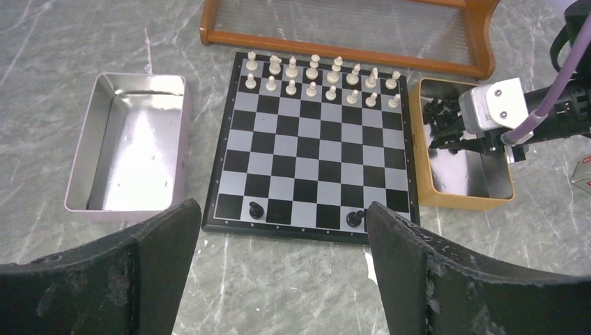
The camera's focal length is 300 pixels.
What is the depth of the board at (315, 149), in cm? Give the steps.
Real span ~ 27.8 cm
Opposite edges: (218, 140), (413, 158)
Span in pixels = sqrt((413 - 218)**2 + (158 - 140)**2) = 196 px
Distance from the camera = focal length * real span / span in pixels = 300 * 27.8 / 196 = 42.6 cm
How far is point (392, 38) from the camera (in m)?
0.551
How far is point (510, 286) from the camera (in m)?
0.049
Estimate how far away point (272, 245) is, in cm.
38.2
